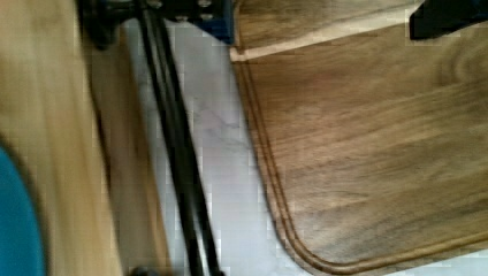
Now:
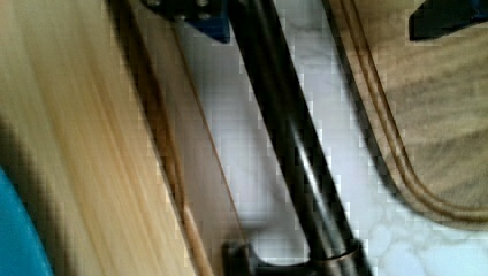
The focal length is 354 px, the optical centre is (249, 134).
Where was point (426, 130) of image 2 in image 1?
[304, 202]
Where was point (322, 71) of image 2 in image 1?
[240, 156]
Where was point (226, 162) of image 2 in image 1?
[164, 217]
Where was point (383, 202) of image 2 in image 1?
[277, 256]
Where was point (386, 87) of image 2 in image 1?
[279, 170]
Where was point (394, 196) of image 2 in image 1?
[285, 251]
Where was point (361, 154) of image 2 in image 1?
[263, 218]
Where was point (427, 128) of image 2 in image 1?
[305, 201]
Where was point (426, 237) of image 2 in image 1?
out of view
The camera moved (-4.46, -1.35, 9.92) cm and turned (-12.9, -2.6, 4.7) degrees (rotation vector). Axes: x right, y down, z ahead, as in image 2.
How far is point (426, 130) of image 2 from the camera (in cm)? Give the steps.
Match in image 1: (304, 202)
Lens distortion: small
Corrected for the turn = (304, 202) rotated by (12.9, 2.6, -4.7) degrees = (322, 116)
Disparity in x = 322 − 426 = -104 px
Pixels from centre = 322 − 249 = 73 px
Depth = (focal length × move right − pixels from centre × move ahead) / disparity = (354 × (-4.46) − 73 × 9.92) / (-104) = (-1578.84 − 724.16) / (-104) = -2303 / (-104) = 22.1 cm
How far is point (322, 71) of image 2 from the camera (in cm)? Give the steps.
Match in image 1: (240, 156)
Lens distortion: small
Corrected for the turn = (240, 156) rotated by (12.9, 2.6, -4.7) degrees = (255, 76)
Disparity in x = 255 − 322 = -67 px
Pixels from centre = 255 − 249 = 6 px
Depth = (focal length × move right − pixels from centre × move ahead) / disparity = (354 × (-4.46) − 6 × 9.92) / (-67) = (-1578.84 − 59.52) / (-67) = -1638.36 / (-67) = 24.5 cm
